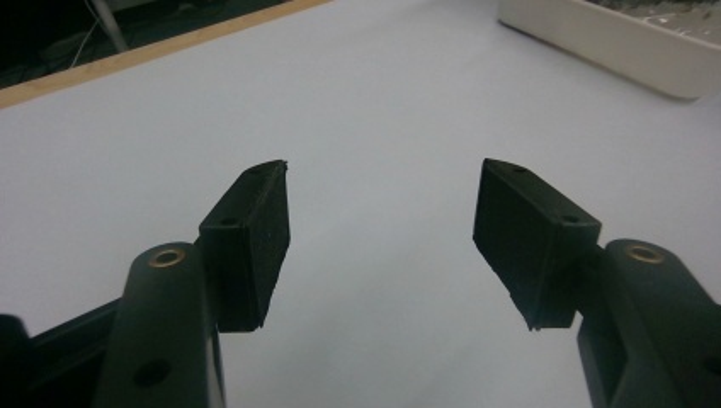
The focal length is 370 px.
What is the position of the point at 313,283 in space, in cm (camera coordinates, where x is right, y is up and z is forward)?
(-2.5, -4.2, 19.9)

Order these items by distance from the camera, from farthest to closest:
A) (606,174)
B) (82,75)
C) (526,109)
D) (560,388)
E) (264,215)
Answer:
(82,75), (526,109), (606,174), (560,388), (264,215)

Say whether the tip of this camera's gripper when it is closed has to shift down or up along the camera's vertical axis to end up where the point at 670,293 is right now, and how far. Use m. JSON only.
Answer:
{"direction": "down", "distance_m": 0.020}

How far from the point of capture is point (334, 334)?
0.594ft

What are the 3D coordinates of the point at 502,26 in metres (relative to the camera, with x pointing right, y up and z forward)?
(0.159, 0.199, 0.411)

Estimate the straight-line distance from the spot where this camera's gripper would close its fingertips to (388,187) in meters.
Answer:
0.139

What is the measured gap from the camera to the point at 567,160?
10.57 inches

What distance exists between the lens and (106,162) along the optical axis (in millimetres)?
261

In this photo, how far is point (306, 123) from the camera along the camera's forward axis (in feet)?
0.957

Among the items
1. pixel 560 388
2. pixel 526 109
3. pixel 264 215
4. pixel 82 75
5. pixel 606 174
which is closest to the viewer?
pixel 264 215

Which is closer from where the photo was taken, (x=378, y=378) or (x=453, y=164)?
(x=378, y=378)

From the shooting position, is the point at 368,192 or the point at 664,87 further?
the point at 664,87

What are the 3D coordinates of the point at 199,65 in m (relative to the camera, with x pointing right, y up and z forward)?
(-0.153, 0.133, 0.350)

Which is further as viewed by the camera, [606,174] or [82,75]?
[82,75]

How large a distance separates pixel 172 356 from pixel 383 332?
0.143 meters

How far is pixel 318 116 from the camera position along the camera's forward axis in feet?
0.980

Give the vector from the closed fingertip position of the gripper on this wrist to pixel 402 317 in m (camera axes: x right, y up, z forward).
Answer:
(0.016, -0.062, 0.080)

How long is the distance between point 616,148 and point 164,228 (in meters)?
0.322

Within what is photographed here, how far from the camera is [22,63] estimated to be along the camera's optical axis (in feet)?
5.228

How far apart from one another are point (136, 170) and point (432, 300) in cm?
21.6

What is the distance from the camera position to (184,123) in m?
0.291

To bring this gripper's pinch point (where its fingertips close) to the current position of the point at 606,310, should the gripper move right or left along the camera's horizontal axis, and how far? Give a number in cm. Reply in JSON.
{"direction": "right", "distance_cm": 4.2}

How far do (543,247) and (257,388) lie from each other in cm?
13.8

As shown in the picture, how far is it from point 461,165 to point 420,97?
88 mm

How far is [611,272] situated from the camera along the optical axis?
0.070 meters

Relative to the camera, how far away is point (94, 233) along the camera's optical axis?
22.0 centimetres

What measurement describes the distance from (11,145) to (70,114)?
45 millimetres
